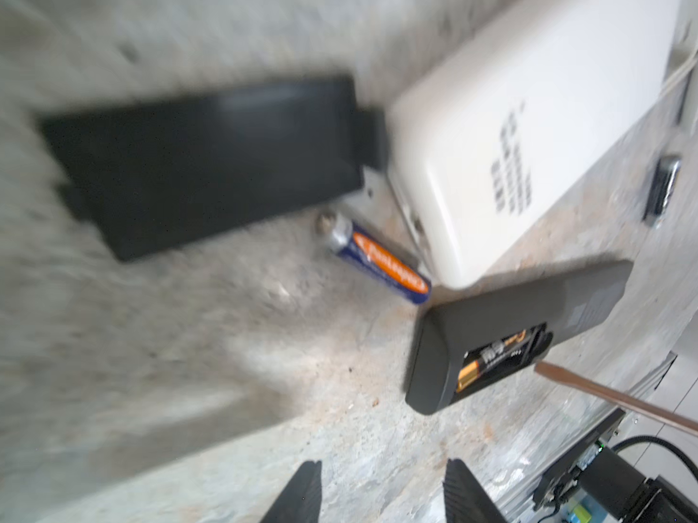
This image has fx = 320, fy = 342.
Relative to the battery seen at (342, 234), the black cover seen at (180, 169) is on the left in the image.
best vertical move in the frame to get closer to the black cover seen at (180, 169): up
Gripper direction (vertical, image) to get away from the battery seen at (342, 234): down.
